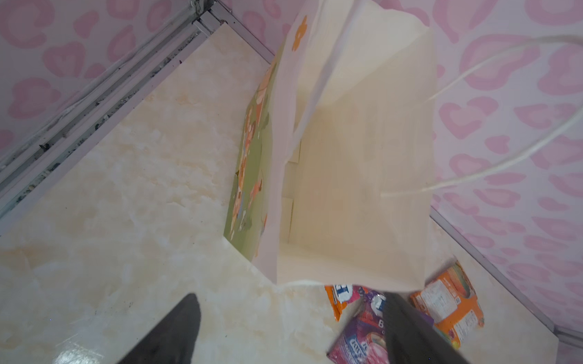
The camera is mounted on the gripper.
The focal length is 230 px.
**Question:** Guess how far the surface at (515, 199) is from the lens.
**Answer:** It's 16.6 inches away.

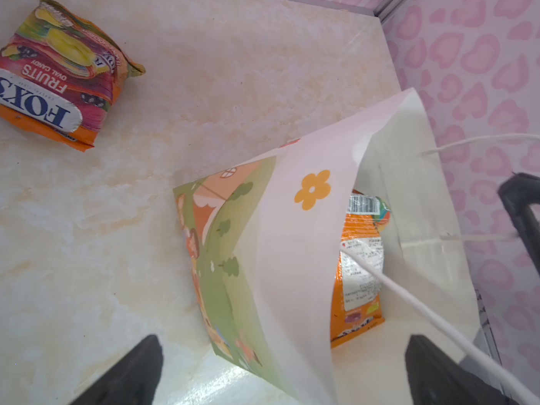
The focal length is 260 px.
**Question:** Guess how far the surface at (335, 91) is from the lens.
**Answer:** It's 20.5 inches away.

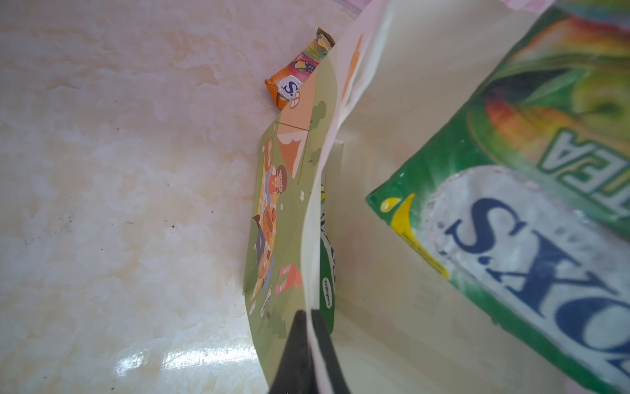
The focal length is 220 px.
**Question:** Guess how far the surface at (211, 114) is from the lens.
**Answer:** It's 11.6 inches away.

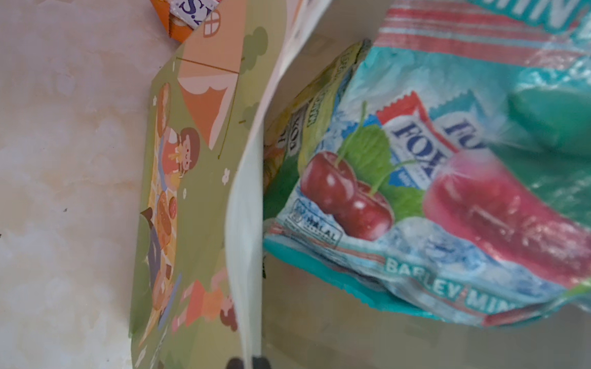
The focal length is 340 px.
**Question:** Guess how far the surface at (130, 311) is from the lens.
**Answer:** It's 10.5 inches away.

